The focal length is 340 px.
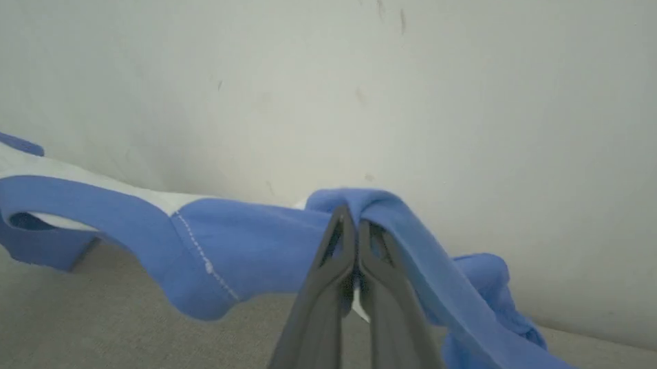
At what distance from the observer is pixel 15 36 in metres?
0.395

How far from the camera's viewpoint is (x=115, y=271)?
1.112 ft

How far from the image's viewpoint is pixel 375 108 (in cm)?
29.8

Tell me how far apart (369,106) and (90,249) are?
1.046ft

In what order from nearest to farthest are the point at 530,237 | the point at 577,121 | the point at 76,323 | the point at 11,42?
the point at 577,121 < the point at 76,323 < the point at 530,237 < the point at 11,42

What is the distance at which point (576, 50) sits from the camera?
0.212m

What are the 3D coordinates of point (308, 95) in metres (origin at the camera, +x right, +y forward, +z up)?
(-0.019, 0.312, 0.082)

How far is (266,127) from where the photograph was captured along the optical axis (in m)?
0.357

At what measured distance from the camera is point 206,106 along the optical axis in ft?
1.199

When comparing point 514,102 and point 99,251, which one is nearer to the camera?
point 514,102

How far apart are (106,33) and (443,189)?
1.215 ft

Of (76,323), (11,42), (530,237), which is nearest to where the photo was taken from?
(76,323)

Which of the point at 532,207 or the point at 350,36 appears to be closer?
the point at 350,36

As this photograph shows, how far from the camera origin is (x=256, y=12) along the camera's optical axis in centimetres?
27.6

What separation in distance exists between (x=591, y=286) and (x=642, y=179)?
15.6cm

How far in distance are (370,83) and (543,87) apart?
133 millimetres

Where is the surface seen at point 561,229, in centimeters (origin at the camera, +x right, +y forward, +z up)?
(22.9, 31.6, -4.6)

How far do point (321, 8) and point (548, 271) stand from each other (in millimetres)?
356

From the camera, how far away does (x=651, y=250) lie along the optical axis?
0.971 feet

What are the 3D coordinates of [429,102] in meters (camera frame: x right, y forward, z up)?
(0.084, 0.275, 0.069)

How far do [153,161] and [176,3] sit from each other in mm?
235

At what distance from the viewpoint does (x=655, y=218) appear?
273mm
